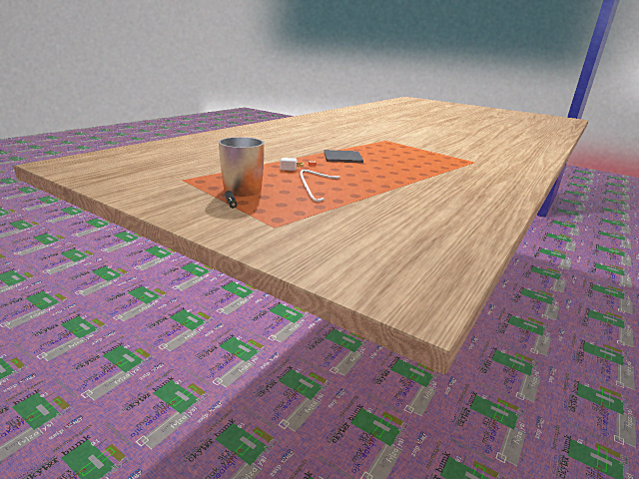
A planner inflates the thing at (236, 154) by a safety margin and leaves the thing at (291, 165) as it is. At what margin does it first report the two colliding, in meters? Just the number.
0.08
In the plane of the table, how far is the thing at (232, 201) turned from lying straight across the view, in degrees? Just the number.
69
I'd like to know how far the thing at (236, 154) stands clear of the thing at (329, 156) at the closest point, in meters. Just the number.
0.22
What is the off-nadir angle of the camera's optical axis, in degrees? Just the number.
64
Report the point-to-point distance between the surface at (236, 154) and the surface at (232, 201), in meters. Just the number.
0.08
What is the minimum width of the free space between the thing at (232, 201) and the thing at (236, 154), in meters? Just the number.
0.01
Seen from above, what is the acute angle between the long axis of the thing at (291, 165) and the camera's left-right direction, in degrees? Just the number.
1
